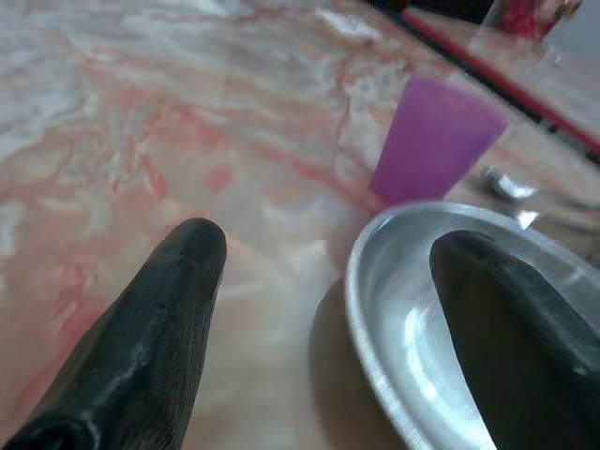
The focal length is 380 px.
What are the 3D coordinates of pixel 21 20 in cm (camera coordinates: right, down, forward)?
(-25.7, -18.5, 34.3)

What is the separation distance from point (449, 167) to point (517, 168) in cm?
22.4

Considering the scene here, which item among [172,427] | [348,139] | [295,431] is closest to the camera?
[172,427]

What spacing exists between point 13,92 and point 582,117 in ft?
2.630

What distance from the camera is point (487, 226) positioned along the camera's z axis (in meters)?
0.259

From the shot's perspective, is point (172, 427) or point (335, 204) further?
point (335, 204)

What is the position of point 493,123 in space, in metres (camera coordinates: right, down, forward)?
(0.133, -0.071, 0.267)

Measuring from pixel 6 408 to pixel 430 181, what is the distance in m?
0.258

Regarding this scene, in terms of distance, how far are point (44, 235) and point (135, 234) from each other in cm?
4.2

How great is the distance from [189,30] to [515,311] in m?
0.477

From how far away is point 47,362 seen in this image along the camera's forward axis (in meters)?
0.150

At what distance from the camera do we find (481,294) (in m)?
0.081

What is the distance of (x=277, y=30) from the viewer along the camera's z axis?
1.762ft

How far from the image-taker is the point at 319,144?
1.098 feet

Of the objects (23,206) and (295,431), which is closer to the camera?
(295,431)

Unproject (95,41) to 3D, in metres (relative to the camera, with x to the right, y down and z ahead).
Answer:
(-0.197, -0.172, 0.354)

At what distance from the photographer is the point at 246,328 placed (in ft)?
0.609

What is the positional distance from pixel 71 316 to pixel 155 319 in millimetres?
132

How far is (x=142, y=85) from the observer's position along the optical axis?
0.322 meters

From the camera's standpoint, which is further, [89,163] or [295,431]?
[89,163]

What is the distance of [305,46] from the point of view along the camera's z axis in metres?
0.521

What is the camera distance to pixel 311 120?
0.365m

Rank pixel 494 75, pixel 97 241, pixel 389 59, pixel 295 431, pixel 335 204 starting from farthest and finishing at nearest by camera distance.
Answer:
pixel 494 75 > pixel 389 59 > pixel 335 204 > pixel 97 241 > pixel 295 431
